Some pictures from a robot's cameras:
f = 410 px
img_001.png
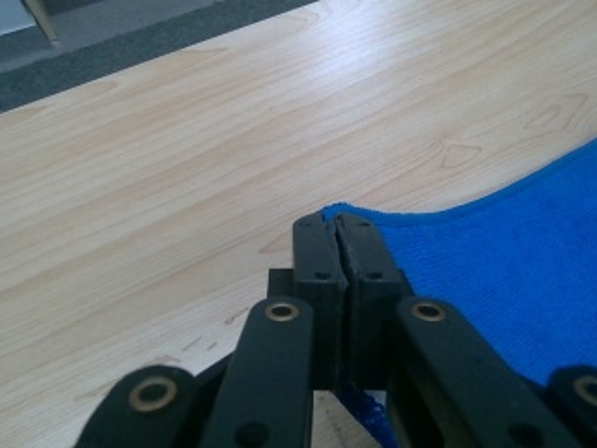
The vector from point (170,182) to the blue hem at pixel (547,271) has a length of 22 cm.
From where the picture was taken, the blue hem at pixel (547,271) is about 22 cm away.
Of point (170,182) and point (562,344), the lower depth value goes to point (562,344).
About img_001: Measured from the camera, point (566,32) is 32 cm away.
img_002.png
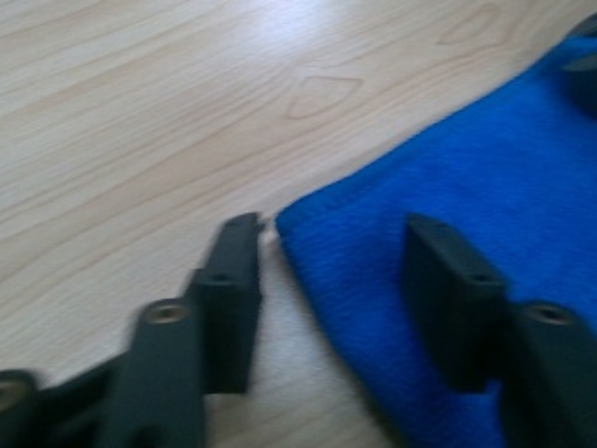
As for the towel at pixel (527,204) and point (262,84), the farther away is point (262,84).
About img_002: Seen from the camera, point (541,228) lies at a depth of 10 cm.
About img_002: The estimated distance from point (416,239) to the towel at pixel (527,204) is 4 cm.
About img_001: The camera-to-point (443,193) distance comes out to 24 cm.
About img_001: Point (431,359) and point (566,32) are 37 cm apart.
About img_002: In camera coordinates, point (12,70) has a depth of 14 cm.
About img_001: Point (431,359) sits 6 cm from the camera.
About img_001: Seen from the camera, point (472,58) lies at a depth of 31 cm.
